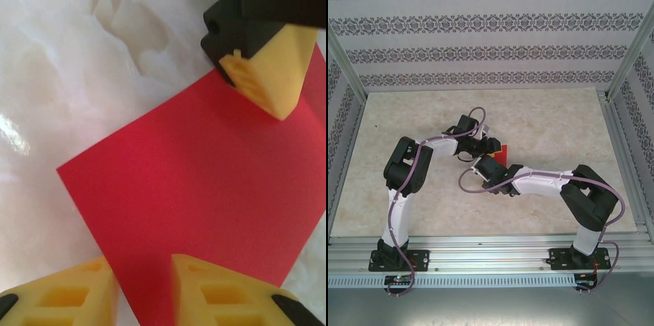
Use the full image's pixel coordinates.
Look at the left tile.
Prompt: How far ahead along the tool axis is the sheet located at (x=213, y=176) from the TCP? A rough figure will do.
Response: 0.05 metres

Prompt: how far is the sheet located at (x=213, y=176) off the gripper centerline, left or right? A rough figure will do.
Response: right by 0.03 metres

